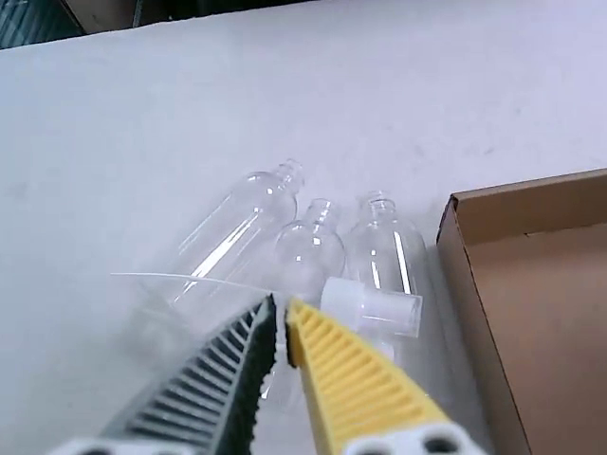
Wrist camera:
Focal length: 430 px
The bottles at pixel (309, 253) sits 26.1cm from the camera.
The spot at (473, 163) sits 26.9cm from the camera.
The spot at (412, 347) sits 22.7cm from the camera.
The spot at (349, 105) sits 30.6cm from the camera.
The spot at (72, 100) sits 35.1cm from the camera.
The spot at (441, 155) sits 27.6cm from the camera.
